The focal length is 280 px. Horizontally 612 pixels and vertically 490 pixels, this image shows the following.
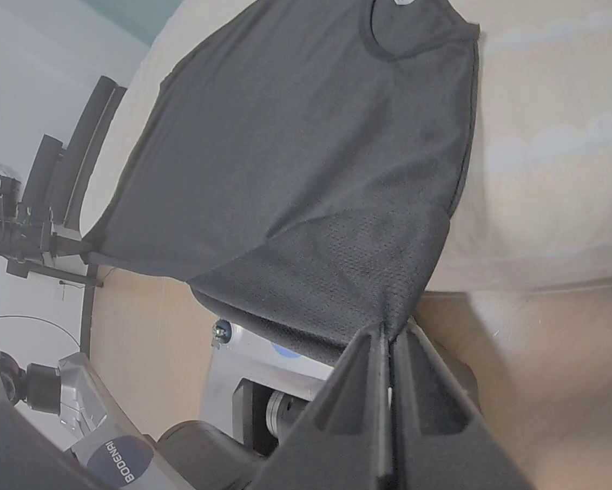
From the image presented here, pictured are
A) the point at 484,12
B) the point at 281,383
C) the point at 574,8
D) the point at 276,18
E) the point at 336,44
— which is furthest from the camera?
the point at 281,383

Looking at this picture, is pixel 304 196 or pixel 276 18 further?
pixel 276 18

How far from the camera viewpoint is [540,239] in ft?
0.396

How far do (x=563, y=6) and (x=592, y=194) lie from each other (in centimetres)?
13.2

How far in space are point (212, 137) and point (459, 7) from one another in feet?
0.947

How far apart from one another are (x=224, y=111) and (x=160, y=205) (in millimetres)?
153

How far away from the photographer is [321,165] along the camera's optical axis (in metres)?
0.191

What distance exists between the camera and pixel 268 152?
0.788 ft

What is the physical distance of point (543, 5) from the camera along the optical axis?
0.314 ft

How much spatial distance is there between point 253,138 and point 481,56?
210mm

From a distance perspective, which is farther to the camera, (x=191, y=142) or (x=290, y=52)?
(x=191, y=142)

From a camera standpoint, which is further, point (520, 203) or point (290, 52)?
point (290, 52)

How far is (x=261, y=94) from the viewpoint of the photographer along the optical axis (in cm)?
26.8

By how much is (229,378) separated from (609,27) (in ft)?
2.100

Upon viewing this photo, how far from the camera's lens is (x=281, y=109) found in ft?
0.788

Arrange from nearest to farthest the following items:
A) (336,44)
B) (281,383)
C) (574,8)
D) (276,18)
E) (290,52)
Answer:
(574,8) → (336,44) → (290,52) → (276,18) → (281,383)

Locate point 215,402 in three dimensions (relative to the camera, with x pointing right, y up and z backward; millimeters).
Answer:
(-184, -304, -534)

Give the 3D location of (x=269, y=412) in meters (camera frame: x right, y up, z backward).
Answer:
(-0.073, -0.288, -0.476)

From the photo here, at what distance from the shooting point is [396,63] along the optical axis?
0.168 m

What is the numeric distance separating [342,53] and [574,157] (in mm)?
199

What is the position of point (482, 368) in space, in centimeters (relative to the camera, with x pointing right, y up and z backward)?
(31.2, -24.9, -45.3)

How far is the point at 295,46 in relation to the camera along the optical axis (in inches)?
9.86

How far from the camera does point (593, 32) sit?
7.5 cm
